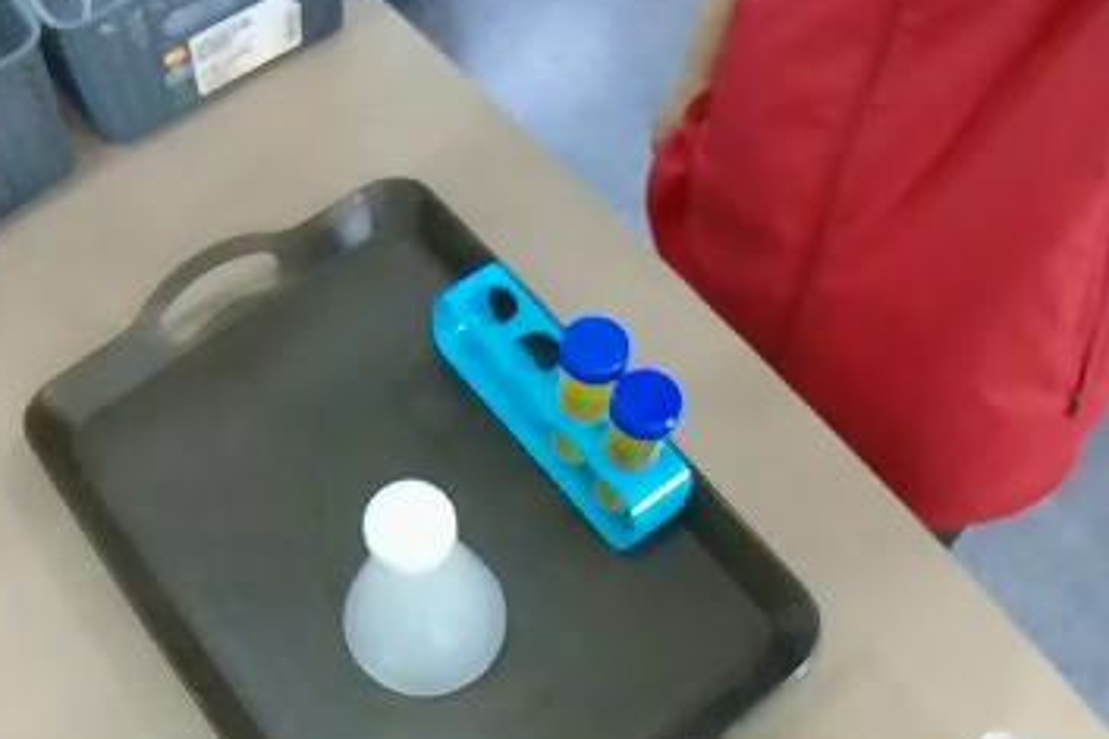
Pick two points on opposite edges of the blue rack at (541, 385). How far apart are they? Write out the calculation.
True span ≈ 17.4 cm
Edge pixels: (456, 284), (666, 523)
Span in the image = √((666 - 456)² + (523 - 284)²) = 318 px
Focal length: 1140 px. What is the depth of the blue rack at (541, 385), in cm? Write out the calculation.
Depth = focal length × true span / span in the image = 1140 × 17.4 / 318 = 62.4 cm
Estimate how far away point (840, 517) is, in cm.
63.3
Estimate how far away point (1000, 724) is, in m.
0.58
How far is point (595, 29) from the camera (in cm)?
205.2
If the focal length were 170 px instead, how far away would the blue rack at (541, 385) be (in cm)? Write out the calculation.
Depth = focal length × true span / span in the image = 170 × 17.4 / 318 = 9.3 cm
